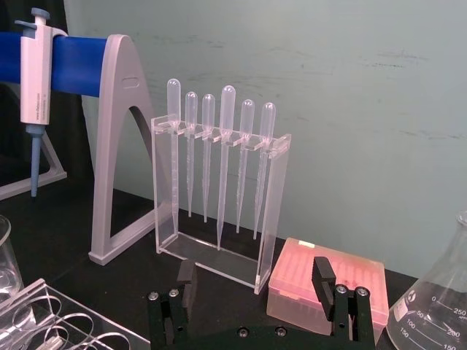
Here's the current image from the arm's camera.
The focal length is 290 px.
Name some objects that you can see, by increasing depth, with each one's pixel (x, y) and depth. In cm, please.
glass beaker: [432, 313], 25.9 cm
plastic transfer pipette: [268, 110], 28.0 cm
plastic transfer pipette: [228, 95], 29.3 cm
pink pipette tip box: [292, 299], 29.6 cm
plastic transfer pipette: [209, 100], 30.3 cm
plastic transfer pipette: [246, 127], 30.4 cm
plastic transfer pipette: [191, 98], 31.3 cm
plastic transfer pipette: [174, 86], 31.6 cm
blue white pipette stand: [109, 70], 31.8 cm
clear acrylic pipette rack: [180, 122], 33.1 cm
white blue micropipette: [36, 39], 33.9 cm

